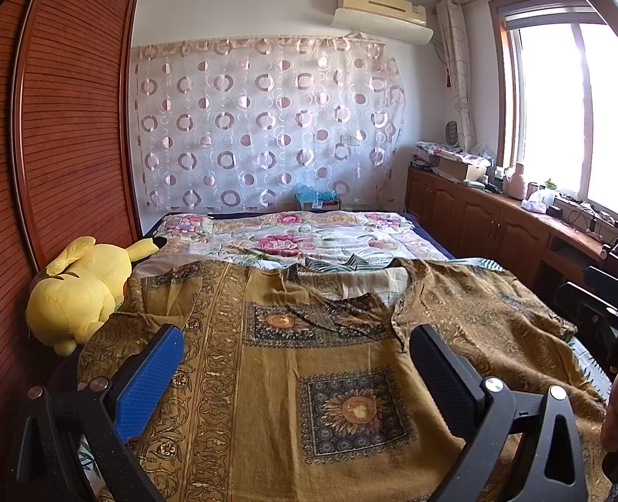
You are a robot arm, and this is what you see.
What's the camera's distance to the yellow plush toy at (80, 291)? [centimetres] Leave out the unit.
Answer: 43.3
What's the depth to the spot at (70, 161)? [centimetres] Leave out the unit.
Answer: 58.1
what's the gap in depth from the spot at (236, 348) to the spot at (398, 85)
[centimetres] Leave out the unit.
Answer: 158.8
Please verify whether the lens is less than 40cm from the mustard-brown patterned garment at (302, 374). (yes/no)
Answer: Yes.
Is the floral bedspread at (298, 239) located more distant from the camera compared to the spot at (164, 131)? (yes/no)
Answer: No.
